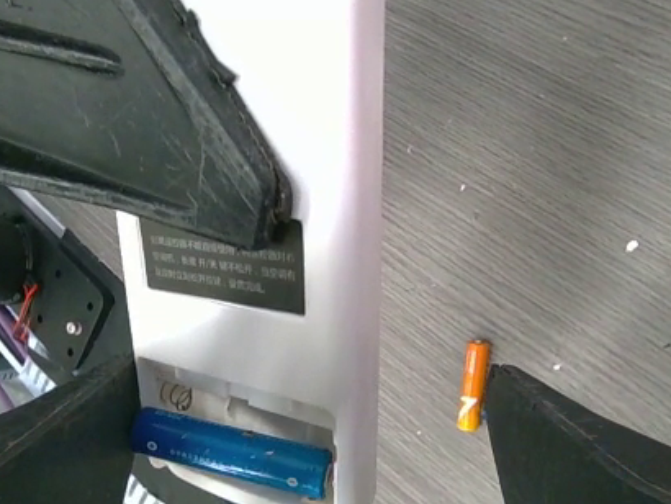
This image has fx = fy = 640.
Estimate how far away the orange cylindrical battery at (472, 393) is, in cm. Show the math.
True size ~ 4.4 cm
Endpoints: (467, 431), (480, 340)
Size in pixels = sqrt((480 - 467)**2 + (431 - 340)**2) = 92 px
Distance from the camera = focal length * true size / size in pixels = 640 * 4.4 / 92 = 30.6 cm
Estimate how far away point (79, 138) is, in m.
0.109
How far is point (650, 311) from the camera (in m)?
0.268
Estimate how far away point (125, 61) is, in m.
0.099
